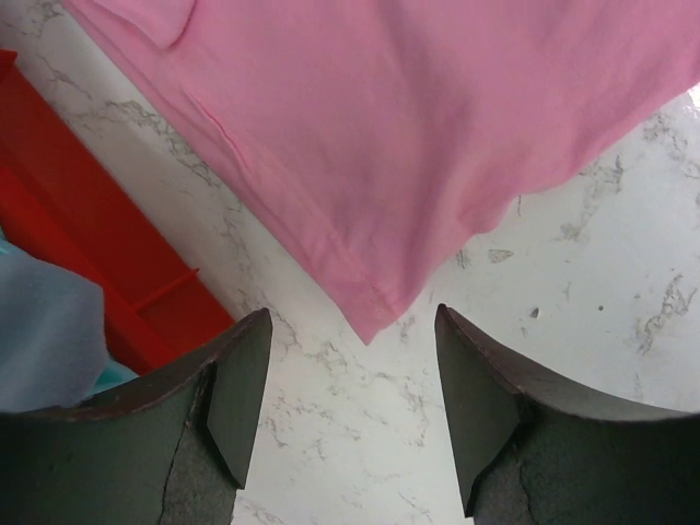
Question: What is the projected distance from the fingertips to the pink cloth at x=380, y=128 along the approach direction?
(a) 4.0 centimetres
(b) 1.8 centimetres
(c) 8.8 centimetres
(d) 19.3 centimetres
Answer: c

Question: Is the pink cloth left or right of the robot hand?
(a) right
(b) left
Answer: a

